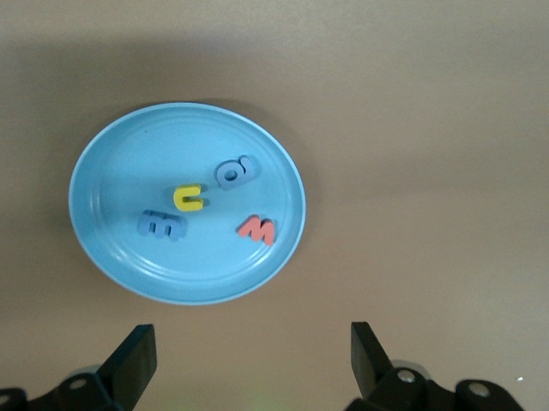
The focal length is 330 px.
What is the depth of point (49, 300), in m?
0.335
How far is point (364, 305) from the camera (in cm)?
40.3
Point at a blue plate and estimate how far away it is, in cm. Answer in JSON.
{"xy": [170, 254], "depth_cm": 32.3}
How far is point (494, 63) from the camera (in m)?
0.285
